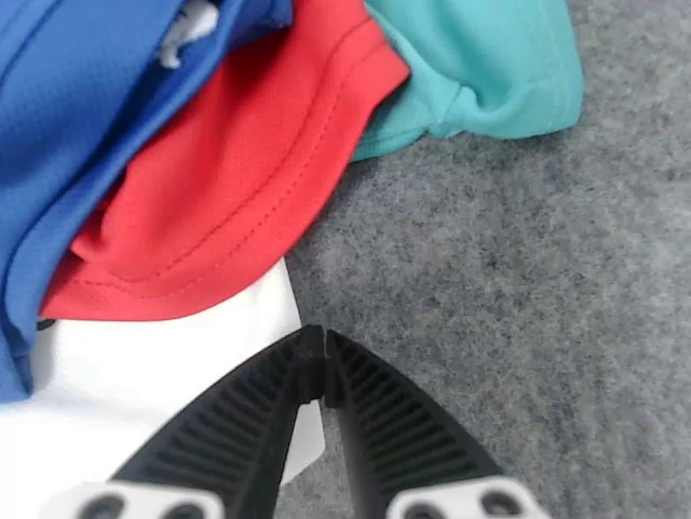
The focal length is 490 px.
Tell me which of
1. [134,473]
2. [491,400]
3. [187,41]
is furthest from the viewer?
[491,400]

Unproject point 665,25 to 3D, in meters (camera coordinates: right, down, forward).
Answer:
(0.091, -0.069, 0.143)

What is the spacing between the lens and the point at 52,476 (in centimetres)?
13.7

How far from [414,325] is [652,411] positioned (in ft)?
0.22

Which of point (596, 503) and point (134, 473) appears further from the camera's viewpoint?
point (596, 503)

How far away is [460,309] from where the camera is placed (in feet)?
0.45

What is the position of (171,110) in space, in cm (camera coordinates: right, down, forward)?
(-4.1, -3.3, 11.0)

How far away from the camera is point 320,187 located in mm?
125

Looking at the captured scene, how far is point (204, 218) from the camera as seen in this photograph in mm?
125

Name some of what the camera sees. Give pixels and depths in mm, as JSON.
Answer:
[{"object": "white shirt", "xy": [141, 378], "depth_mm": 138}, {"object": "red shirt", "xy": [239, 184], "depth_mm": 127}]

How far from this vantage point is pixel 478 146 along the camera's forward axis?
0.14 metres

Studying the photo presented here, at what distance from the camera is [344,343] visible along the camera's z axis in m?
0.12

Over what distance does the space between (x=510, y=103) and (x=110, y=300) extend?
0.376 feet

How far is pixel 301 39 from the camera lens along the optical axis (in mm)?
126

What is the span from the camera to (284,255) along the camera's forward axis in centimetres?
13.9

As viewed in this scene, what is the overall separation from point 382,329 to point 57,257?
8.3cm

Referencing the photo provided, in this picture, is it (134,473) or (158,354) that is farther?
(158,354)

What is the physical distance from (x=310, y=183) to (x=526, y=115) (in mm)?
59
